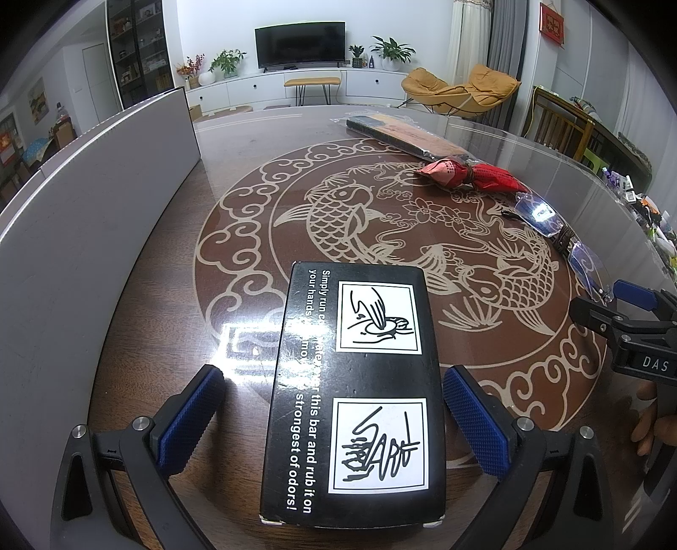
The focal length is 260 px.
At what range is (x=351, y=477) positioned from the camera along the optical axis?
0.07 m

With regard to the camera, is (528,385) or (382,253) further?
(382,253)

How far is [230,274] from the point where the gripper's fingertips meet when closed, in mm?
94

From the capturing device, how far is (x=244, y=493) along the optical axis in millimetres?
94

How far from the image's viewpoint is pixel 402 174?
0.26 m

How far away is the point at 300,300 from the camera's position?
0.12 m

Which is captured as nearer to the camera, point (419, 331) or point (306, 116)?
point (419, 331)

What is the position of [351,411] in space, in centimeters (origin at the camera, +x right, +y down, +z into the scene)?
(0.7, 4.3, 8.7)

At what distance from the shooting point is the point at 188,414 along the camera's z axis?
3.03 inches

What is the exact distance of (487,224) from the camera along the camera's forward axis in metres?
0.21

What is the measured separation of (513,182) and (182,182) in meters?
0.39

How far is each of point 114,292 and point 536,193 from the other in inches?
19.08

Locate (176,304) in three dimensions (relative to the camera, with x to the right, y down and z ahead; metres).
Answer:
(-0.107, 0.009, 0.158)

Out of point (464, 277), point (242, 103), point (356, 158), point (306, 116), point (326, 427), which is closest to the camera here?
point (326, 427)

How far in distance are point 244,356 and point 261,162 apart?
0.24 m

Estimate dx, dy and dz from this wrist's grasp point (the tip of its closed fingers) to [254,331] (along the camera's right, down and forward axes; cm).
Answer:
(-4.5, -1.2, 1.7)

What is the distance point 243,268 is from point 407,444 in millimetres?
149

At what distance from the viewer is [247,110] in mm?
2238

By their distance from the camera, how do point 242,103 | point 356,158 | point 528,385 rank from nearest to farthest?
1. point 528,385
2. point 356,158
3. point 242,103

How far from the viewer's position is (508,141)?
0.39 metres

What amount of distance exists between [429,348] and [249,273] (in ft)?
0.41

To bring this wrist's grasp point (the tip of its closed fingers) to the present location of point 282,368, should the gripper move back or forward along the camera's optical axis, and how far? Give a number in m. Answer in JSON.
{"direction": "back", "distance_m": 0.032}

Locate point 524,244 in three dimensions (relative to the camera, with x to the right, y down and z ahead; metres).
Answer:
(0.183, -0.045, 0.195)

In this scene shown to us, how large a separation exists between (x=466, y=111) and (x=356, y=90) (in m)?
1.33

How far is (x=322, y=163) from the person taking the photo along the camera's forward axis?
0.878ft

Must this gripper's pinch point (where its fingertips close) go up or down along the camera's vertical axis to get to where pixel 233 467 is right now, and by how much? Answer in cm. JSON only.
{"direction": "down", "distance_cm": 5.2}

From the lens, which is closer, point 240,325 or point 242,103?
point 240,325
